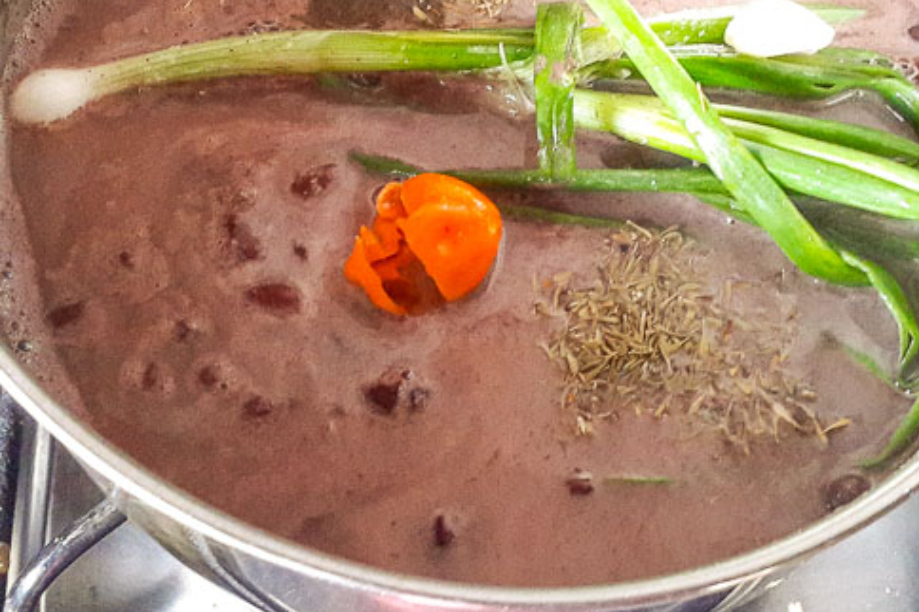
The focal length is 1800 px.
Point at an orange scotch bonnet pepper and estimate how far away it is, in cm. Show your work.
Position in the image: (424, 242)
Edges: (354, 282), (492, 204)
Size in the image = sqrt((492 - 354)**2 + (282 - 204)**2) = 159 px
Physical size ~ 4.0 cm
Distance from the camera = focal length * physical size / size in the image = 1800 * 4.0 / 159 = 45.3 cm
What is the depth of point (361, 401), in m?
0.452
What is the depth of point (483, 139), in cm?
48.8
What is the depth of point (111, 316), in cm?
46.0
